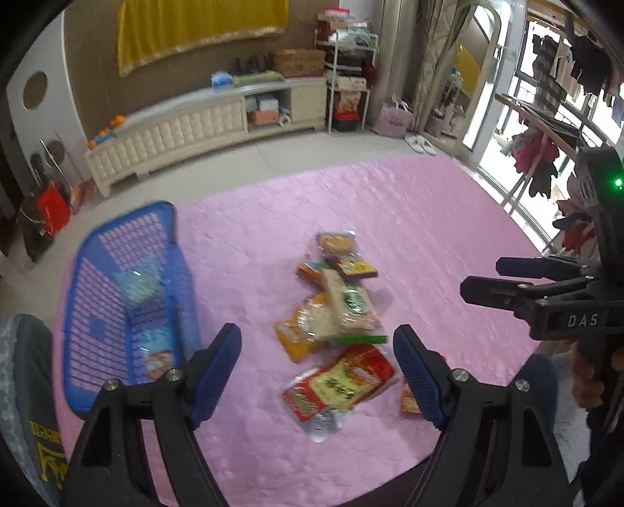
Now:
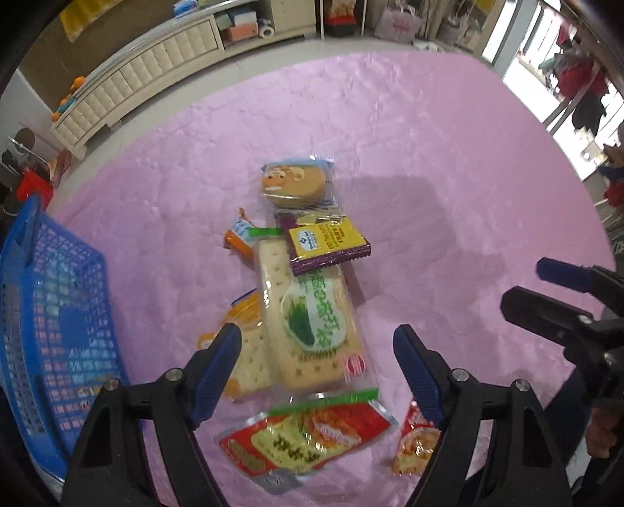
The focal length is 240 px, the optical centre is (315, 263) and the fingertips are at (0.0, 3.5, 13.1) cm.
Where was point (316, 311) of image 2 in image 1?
[355, 298]
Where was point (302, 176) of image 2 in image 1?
[342, 240]
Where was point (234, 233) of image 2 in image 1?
[307, 265]
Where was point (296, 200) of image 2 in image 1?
[340, 251]
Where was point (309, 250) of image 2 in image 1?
[350, 272]
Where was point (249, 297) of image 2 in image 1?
[314, 297]
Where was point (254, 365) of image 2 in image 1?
[323, 324]
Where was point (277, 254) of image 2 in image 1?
[334, 274]
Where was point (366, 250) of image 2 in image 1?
[375, 274]
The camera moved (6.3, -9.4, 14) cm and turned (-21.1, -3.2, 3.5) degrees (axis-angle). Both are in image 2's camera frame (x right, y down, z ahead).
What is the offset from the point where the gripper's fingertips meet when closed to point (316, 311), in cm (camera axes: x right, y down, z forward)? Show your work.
Same point in image 1: (355, 298)
Lens distortion: small
Corrected for the turn = (355, 298) rotated by (21.1, 3.2, -3.5) degrees = (369, 205)
Shift in y = 205 - 311 = -106 px
Pixels from centre = 205 - 263 = -58 px
Depth = (focal length * move down - pixels from centre * move ahead) / shift = (240 * (-9.4) - (-58) * 14) / (-106) = (-2256 - (-812)) / (-106) = -1444 / (-106) = 13.6 cm
Right of the camera = (x - centre x) * depth / focal length = (316 - 315) * 13.6 / 240 = 0.1 cm
Down from the camera = (y - centre y) * depth / focal length = (311 - 263) * 13.6 / 240 = 2.7 cm
Offset = (right, down, depth) - fingertips = (0.1, 2.7, 13.6) - (0.0, 3.5, 13.1) = (0.1, -0.8, 0.5) cm
Is that point where the fingertips would close? maybe
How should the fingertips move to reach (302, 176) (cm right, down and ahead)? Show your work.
Same point in image 1: (342, 240)
Lens distortion: small
Corrected for the turn = (342, 240) rotated by (21.1, 3.2, -3.5) degrees = (355, 140)
Shift in x = 355 - 302 = 53 px
Pixels from centre = 355 - 315 = 40 px
Depth = (focal length * move right - pixels from centre * move ahead) / shift = (240 * 6.3 - 40 * 14) / 53 = (1512 - 560) / 53 = 952 / 53 = 18.0 cm
Right of the camera ~ -1.1 cm
Down from the camera ~ -6.8 cm
Offset = (right, down, depth) - fingertips = (-1.1, -6.8, 18.0) - (0.0, 3.5, 13.1) = (-1.1, -10.3, 4.9) cm
Is that point where the fingertips would close? no
